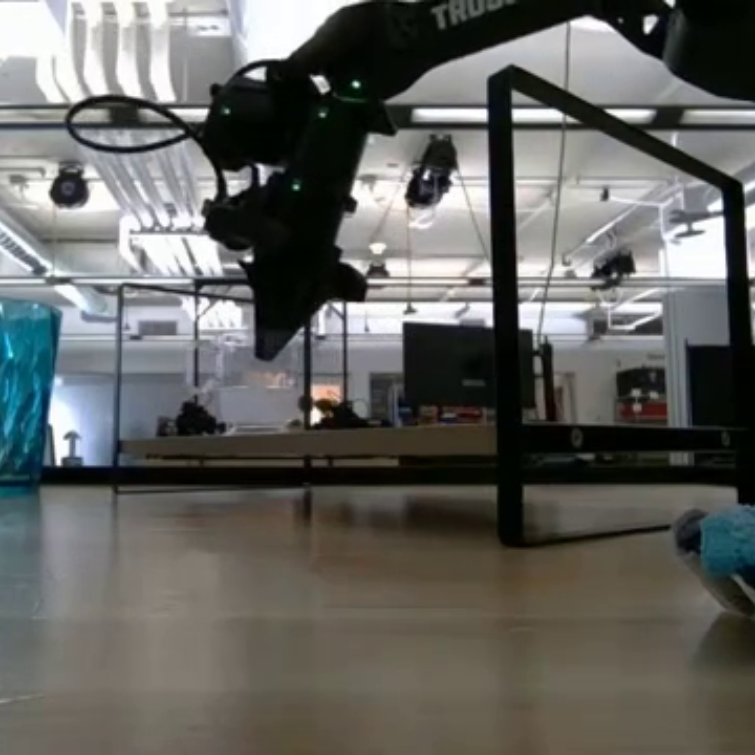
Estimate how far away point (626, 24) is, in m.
0.502
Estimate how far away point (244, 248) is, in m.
0.608
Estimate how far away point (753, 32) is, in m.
0.419
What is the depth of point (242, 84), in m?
0.580
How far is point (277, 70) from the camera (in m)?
0.536
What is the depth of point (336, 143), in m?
0.527
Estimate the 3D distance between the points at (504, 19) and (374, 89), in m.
0.106
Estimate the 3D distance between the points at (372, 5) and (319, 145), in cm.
11.2
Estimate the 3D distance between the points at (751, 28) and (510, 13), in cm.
15.1
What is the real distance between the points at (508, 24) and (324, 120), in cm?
15.0
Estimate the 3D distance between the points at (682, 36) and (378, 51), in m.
0.204
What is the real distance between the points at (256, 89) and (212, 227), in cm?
16.6
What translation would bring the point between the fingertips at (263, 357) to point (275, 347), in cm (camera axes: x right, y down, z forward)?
1.0, -0.8, -0.4
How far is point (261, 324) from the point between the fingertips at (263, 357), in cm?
2.8
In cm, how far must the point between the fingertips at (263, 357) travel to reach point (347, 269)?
11.1
